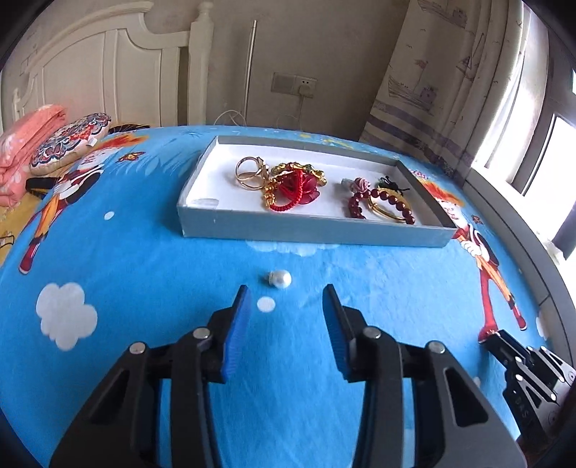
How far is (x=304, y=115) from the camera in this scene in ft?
2.771

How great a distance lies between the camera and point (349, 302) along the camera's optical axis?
0.530 ft

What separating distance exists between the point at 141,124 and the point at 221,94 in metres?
0.388

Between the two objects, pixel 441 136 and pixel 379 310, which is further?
pixel 441 136

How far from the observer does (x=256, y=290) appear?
0.158 meters

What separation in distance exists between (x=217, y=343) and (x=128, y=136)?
17.92 inches

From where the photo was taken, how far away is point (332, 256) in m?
0.193

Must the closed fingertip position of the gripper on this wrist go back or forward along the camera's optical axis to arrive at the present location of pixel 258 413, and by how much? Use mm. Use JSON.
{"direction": "back", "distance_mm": 33}

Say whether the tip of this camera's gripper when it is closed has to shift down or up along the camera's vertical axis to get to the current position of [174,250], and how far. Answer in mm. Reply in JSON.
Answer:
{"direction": "up", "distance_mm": 24}

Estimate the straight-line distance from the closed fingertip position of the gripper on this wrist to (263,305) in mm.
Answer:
29

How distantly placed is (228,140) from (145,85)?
0.785 meters

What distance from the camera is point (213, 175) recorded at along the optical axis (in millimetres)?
253

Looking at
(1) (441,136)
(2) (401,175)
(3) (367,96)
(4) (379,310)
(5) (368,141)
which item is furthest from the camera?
(3) (367,96)

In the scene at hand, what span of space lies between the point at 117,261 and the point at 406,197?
365 millimetres

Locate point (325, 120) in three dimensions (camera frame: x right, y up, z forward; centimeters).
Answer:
(16.5, 50.8, 86.3)

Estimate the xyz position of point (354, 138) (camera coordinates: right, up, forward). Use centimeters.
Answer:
(31.1, 45.9, 92.4)

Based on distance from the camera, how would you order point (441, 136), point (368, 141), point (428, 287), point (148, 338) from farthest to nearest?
point (368, 141) → point (441, 136) → point (428, 287) → point (148, 338)

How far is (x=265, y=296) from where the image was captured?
156 millimetres

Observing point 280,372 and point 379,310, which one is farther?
point 379,310

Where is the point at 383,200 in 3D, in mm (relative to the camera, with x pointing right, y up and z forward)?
(127, 48, 269)

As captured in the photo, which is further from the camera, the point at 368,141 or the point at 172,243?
the point at 368,141

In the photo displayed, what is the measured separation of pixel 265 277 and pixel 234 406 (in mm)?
98

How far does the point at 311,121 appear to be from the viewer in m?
0.866

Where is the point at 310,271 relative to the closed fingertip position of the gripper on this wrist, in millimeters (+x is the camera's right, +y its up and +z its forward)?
(19, 7, 48)

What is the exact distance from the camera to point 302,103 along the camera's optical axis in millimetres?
806

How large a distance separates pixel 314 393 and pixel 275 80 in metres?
0.960

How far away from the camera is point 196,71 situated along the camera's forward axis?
61.3 cm
